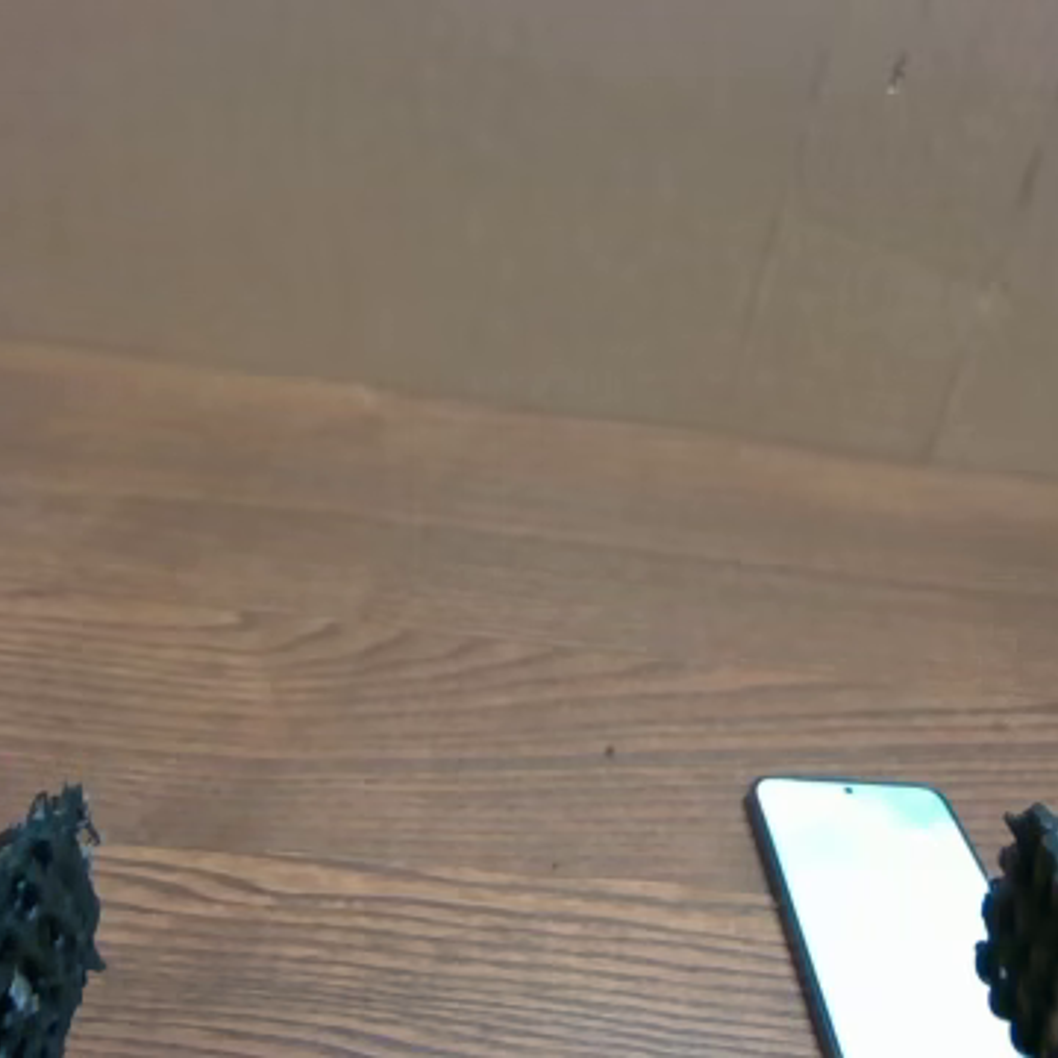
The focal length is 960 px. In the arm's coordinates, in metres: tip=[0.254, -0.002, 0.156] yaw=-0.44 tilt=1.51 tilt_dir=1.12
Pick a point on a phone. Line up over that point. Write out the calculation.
Phone: pixel (868, 856)
Spot straight below the gripper: below the picture
Offset right in the picture ≈ 0.134 m
Offset up in the picture ≈ 0.158 m
Picture right, in the arm's axes = (cos(yaw), sin(yaw)) = (cos(-0.44), sin(-0.44)) = (0.905, -0.426)
Picture up, in the arm's axes = (-sin(yaw), cos(yaw)) = (0.426, 0.905)
Move = offset right · picture right + offset up · picture up = 0.134 · (0.905, -0.426) + 0.158 · (0.426, 0.905) = (0.189, 0.086) m
Goal = tip + move = (0.254, -0.002) + (0.189, 0.086) = (0.443, 0.084) m
Length of the move = √(0.189² + 0.086²) = 0.208 m
Lined up before moving (within 0.02 m)? 0.208 ≥ 0.02, so no
